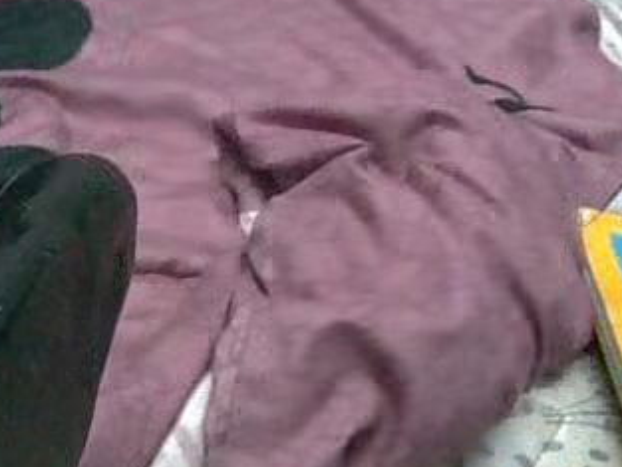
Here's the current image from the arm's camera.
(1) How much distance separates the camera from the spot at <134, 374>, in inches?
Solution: 9.8 in.
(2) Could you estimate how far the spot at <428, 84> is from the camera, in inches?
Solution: 14.1 in.
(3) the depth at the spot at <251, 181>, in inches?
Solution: 14.1 in.
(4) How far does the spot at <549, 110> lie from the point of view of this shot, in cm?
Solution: 42.3 cm.
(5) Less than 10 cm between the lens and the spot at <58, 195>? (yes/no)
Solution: Yes.
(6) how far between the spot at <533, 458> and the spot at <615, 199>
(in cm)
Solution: 14.9 cm.
